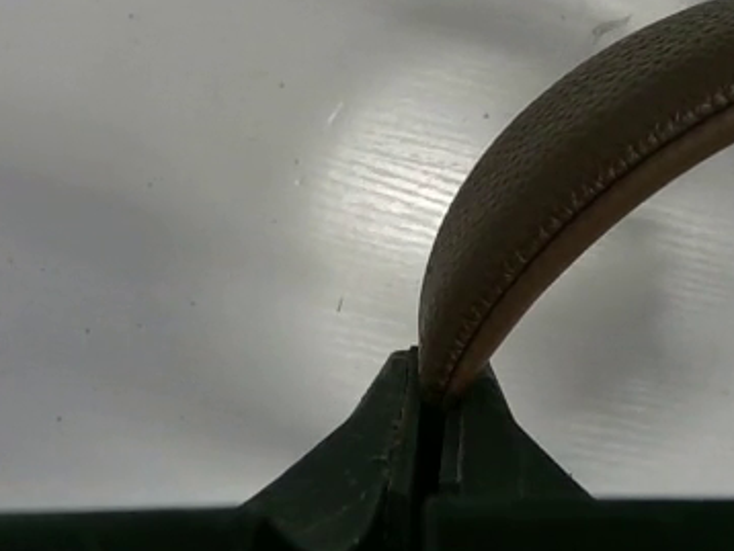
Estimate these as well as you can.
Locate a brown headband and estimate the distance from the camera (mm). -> column 679, row 105, 95 mm
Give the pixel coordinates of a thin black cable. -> This image doesn't seem to have a thin black cable in it.
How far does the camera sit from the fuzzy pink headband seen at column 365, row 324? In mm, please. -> I can't tell, because I don't see any fuzzy pink headband.
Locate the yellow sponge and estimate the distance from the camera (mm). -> I don't see a yellow sponge.
